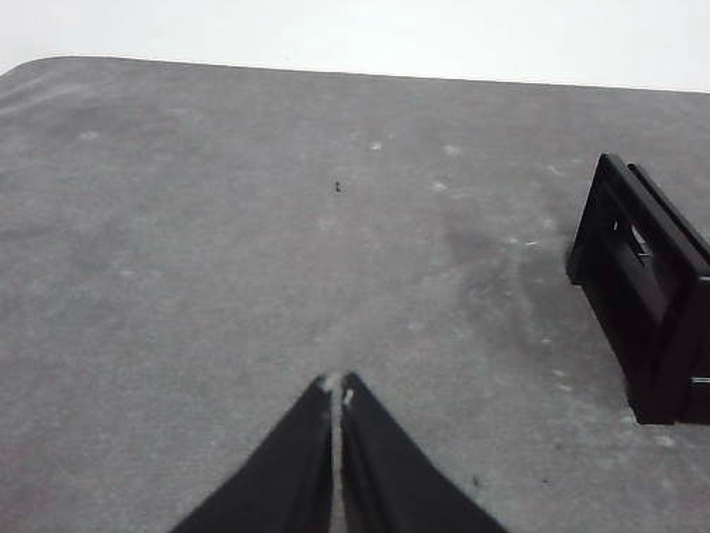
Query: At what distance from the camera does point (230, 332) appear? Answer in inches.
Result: About 12.9 in.
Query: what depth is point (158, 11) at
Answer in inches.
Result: About 26.7 in.
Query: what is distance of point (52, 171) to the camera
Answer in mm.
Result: About 469 mm.
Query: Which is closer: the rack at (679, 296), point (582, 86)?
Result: The rack at (679, 296).
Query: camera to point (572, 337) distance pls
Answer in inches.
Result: About 13.4 in.
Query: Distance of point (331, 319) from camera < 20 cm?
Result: No.
